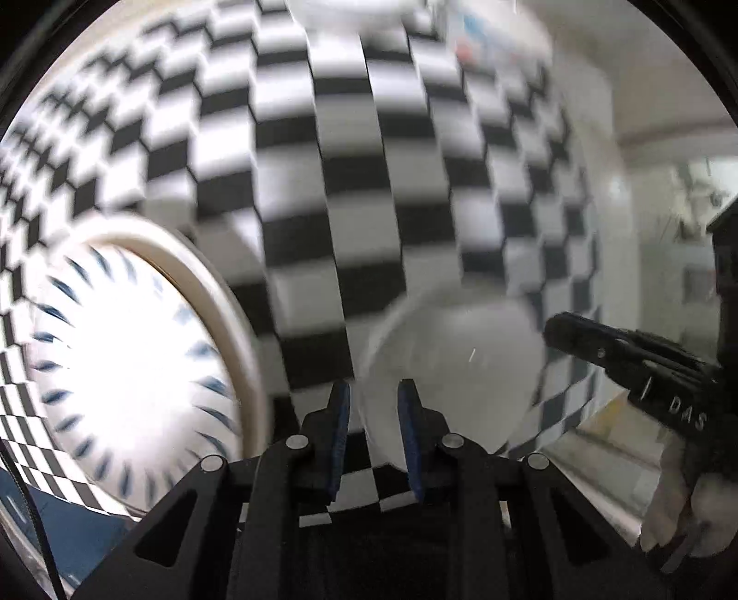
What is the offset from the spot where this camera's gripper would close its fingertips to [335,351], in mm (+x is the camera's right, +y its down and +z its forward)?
(-24, -12, 54)

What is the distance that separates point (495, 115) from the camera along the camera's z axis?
7.66 inches

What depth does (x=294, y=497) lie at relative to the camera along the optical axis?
0.205 feet

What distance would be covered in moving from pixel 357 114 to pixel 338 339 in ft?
0.54

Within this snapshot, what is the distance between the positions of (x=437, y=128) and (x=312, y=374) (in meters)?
0.21

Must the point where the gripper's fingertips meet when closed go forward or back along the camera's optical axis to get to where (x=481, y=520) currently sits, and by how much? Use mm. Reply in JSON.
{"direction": "back", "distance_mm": 84}

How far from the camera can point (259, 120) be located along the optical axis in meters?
0.15

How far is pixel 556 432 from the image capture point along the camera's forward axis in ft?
0.84

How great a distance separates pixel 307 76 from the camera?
0.503ft

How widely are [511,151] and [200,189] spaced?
25.6 centimetres

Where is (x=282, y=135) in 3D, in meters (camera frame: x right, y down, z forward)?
(-0.061, -0.124, 0.158)

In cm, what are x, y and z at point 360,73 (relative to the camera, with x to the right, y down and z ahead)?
(-0.9, -19.1, 16.2)

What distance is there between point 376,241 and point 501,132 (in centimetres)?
16.5

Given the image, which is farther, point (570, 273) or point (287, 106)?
point (570, 273)

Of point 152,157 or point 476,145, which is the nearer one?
point 152,157

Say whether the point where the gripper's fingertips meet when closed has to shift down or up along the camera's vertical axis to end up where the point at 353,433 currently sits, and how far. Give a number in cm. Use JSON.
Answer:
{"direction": "down", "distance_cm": 5.0}

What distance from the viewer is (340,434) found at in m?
0.09

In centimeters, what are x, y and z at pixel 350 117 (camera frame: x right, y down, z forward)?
(-1.5, -14.4, 16.8)

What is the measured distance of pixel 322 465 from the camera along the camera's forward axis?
73 millimetres

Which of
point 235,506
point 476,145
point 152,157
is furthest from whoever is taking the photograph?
point 476,145

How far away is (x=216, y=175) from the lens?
5.95 inches

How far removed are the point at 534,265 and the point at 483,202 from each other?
7.5 cm

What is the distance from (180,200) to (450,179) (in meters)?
0.20

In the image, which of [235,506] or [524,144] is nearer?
[235,506]

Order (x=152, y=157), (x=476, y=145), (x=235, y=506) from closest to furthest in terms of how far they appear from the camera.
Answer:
(x=235, y=506), (x=152, y=157), (x=476, y=145)

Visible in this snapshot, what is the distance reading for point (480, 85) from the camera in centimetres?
18.8

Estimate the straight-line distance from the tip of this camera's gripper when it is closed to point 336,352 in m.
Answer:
0.06
